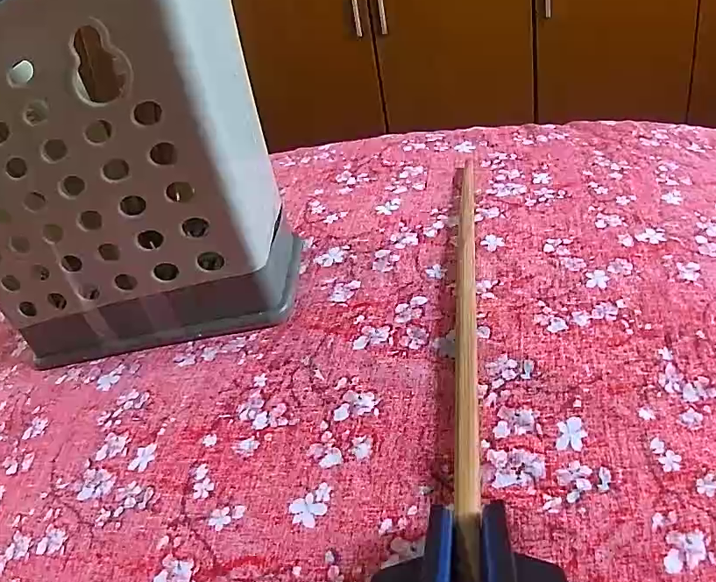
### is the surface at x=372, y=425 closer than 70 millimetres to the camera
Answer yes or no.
No

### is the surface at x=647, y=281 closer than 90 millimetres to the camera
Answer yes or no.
No

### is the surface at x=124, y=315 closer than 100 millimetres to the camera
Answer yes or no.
No

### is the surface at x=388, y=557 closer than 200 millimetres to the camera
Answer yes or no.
Yes

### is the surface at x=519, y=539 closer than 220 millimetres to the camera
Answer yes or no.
Yes

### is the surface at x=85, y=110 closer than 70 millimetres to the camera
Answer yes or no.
No

